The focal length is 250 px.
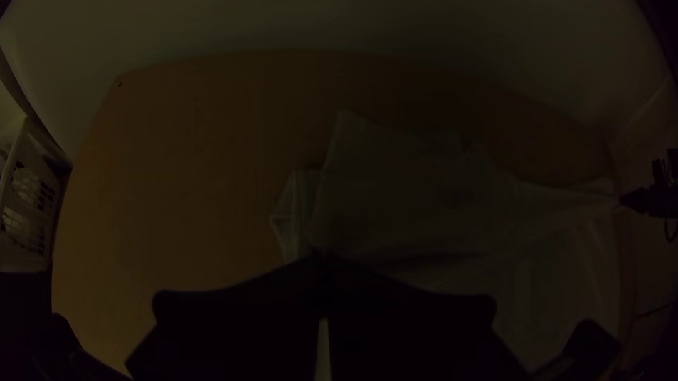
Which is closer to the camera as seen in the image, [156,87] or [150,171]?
[150,171]

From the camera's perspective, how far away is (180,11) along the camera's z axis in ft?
0.625

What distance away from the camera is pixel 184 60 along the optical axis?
259 mm

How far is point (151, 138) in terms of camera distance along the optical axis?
203 mm

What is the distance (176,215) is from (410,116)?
0.253 meters

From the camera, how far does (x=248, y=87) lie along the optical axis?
24.7cm

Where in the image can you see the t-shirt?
(418,191)

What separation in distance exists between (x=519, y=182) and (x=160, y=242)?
35.1cm

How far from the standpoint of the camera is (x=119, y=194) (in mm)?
172

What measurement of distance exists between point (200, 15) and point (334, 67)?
18.7 centimetres

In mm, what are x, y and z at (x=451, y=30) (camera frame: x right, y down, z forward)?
(163, -226, 267)

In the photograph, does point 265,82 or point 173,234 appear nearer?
point 173,234

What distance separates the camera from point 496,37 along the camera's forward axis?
10.42 inches

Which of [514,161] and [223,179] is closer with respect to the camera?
[223,179]

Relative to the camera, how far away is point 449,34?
27.3 centimetres

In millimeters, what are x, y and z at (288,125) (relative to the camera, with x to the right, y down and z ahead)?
(-48, -63, 229)

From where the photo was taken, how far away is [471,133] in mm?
262

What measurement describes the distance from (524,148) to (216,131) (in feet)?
1.279
